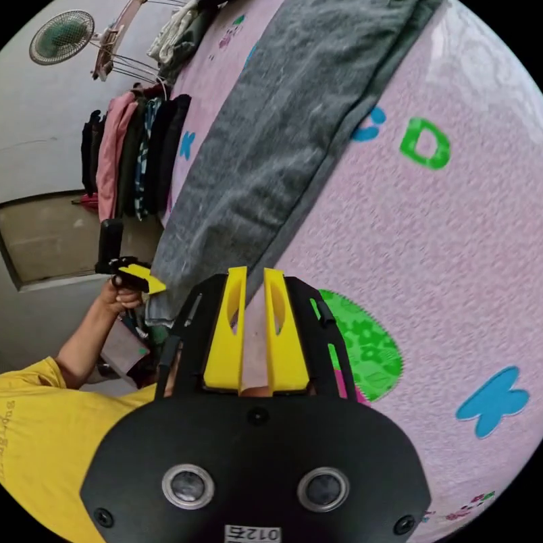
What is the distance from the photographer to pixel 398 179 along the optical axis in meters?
0.111

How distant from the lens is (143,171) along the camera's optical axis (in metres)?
0.368

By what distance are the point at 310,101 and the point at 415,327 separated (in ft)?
0.684

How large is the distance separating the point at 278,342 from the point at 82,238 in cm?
200.3

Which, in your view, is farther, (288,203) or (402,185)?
(288,203)

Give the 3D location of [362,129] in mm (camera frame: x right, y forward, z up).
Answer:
(77, 119, 114)

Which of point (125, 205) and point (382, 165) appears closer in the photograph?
point (382, 165)

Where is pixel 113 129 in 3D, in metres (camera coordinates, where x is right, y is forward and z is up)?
(-0.327, 0.240, 0.306)

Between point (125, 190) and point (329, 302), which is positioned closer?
point (329, 302)

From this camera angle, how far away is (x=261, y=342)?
241mm

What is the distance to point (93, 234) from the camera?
120.5 centimetres

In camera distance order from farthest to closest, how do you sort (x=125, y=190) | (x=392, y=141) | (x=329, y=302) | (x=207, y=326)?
(x=125, y=190)
(x=329, y=302)
(x=392, y=141)
(x=207, y=326)

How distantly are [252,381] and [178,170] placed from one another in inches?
19.10

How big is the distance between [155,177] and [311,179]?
45.3 centimetres

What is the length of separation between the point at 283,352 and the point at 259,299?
16.3 centimetres

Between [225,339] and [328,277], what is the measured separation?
0.116 metres

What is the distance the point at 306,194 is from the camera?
16.5 centimetres

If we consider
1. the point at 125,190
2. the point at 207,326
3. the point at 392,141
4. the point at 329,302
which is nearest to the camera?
the point at 207,326

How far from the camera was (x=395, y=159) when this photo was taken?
0.108 metres

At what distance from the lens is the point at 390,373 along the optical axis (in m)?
0.134

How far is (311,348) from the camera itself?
71 millimetres

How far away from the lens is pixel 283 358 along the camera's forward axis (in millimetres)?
67

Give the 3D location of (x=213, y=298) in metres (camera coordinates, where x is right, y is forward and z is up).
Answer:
(-0.028, 0.089, -0.013)
